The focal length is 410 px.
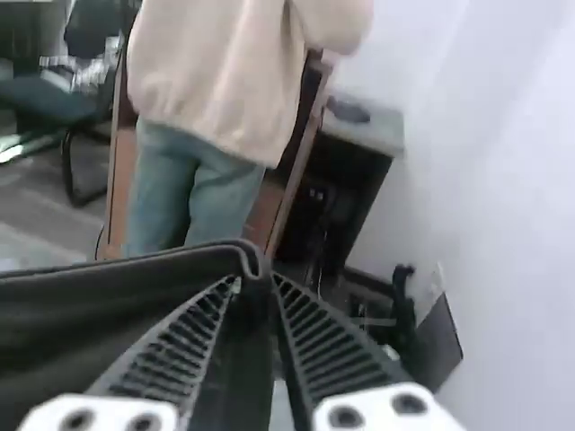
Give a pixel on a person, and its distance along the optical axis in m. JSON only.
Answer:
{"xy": [225, 81], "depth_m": 0.778}

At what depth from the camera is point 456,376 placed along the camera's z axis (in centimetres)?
101.1

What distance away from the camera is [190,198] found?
1053mm

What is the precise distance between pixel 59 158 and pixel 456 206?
1.720 metres

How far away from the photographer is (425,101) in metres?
1.553

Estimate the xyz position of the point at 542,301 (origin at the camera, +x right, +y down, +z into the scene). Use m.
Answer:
(0.514, 0.180, 0.810)

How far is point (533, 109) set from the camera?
3.339ft

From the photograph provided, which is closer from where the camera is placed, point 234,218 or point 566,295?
point 566,295

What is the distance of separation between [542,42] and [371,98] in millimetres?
597

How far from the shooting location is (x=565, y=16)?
3.181 feet

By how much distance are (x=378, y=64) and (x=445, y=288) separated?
2.691 ft

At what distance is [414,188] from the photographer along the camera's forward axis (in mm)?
1544

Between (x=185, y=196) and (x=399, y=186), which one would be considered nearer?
(x=185, y=196)

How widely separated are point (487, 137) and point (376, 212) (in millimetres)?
523

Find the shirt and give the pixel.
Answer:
(91,314)

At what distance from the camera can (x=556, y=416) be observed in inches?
27.08

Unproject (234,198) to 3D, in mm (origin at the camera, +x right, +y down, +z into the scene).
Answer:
(-117, -29, 1009)

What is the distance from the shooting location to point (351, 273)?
5.654ft

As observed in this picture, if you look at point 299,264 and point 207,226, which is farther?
point 299,264
